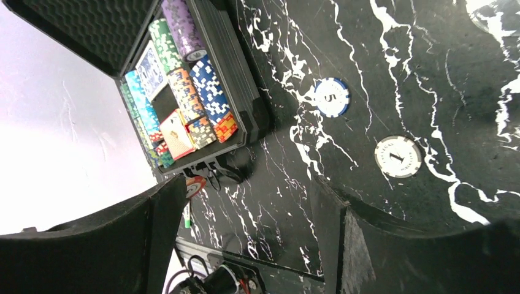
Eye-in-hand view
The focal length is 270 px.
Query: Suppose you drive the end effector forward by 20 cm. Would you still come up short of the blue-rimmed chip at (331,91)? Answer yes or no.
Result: no
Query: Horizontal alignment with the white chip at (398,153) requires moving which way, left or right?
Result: Easy: right.
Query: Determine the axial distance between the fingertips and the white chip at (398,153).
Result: Something like 2.5 in.
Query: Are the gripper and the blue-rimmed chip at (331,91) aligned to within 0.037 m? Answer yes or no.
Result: no
